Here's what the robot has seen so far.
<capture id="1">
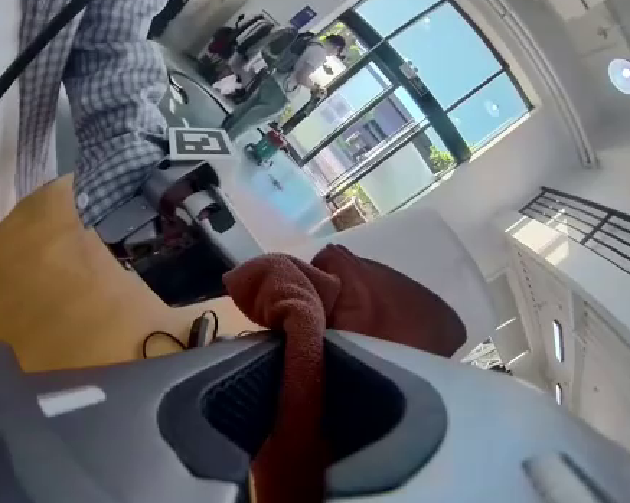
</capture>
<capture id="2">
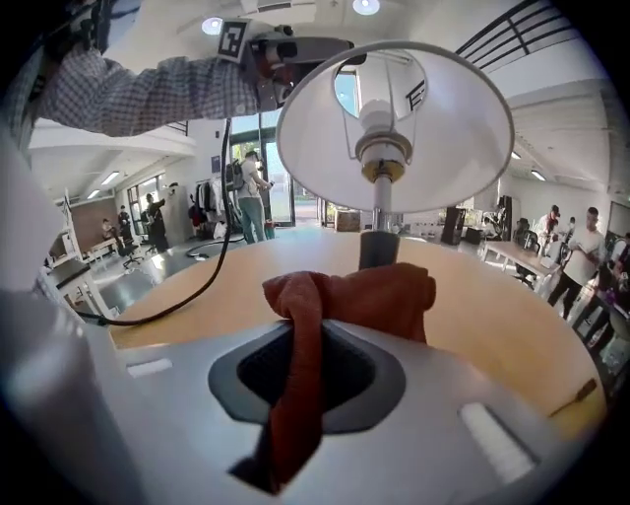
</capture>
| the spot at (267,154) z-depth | 11.0 feet |
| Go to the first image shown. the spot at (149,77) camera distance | 0.5 feet |
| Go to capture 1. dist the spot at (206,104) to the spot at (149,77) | 10.1 feet |
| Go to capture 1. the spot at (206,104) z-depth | 7.6 feet |
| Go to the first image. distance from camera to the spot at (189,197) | 0.5 feet |
